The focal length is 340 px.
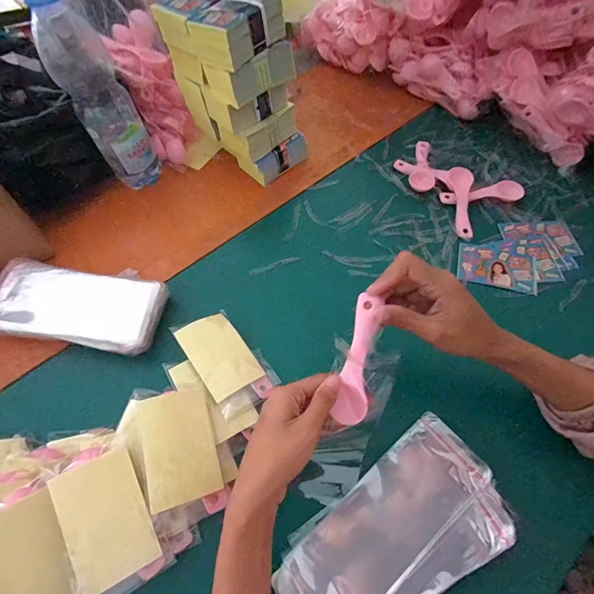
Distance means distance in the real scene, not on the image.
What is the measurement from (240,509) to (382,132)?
54.8 centimetres

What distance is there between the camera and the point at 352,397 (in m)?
0.290

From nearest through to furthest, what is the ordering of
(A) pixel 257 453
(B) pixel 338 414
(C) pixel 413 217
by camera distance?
(A) pixel 257 453, (B) pixel 338 414, (C) pixel 413 217

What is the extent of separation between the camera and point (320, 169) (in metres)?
0.524

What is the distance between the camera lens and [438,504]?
0.295 meters

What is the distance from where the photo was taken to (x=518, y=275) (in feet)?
1.393

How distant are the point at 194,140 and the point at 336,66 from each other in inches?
12.59

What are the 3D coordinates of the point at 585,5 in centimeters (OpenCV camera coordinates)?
(35.6, -36.1, 42.1)

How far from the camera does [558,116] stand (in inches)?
18.66

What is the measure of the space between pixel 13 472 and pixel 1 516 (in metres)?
0.041

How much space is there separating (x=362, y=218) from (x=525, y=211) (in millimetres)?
224

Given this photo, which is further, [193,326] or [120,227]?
[120,227]

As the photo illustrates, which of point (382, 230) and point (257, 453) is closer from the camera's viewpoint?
point (257, 453)

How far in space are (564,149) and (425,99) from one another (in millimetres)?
227

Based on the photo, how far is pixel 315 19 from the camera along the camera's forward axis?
61.8cm

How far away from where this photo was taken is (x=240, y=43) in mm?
364

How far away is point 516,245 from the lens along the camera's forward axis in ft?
1.473

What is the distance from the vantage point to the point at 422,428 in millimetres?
317

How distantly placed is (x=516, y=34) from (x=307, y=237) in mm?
427

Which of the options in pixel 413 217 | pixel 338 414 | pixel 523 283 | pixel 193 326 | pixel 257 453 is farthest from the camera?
pixel 413 217

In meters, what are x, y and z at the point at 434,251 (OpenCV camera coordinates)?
(0.180, -0.060, 0.446)

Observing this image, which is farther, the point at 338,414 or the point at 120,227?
the point at 120,227

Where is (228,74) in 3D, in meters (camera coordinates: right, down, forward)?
(-0.077, -0.250, 0.384)
